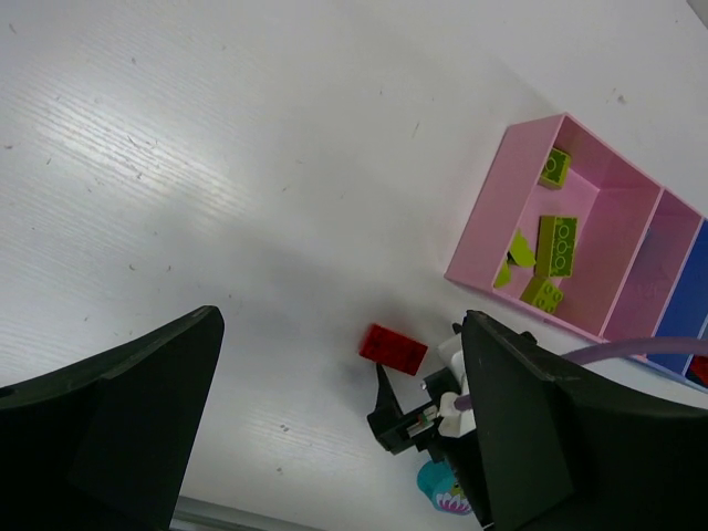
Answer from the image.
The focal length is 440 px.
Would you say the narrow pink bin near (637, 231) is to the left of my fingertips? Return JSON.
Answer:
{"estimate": false}
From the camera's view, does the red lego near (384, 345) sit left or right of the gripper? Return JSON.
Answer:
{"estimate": "right"}
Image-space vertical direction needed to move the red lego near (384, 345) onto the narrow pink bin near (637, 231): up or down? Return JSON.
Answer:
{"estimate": "up"}
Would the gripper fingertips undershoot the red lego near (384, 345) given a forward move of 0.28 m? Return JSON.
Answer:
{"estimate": false}
